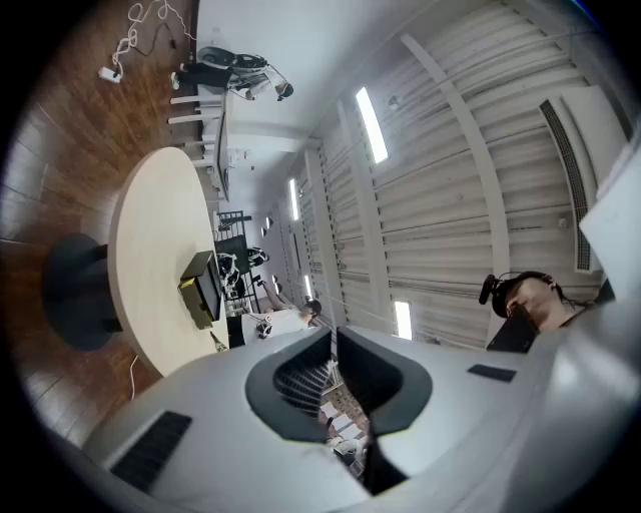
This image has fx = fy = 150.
From the viewpoint of this photo, the spot at pixel [277, 282] is 5.23 meters away.
From where the picture was taken, the spot at pixel [428, 204] is about 1.69 meters away.
The vector from the spot at pixel [428, 204] to the spot at pixel [379, 140] has a length of 0.99 meters.
The z-distance from the camera to the spot at pixel [371, 247] is 2.31 meters.
From the camera's viewpoint, the farther of the spot at pixel [246, 131] and the spot at pixel [379, 140] is the spot at pixel [246, 131].
From the viewpoint of this photo, the spot at pixel [364, 324] is 3.29 meters away.
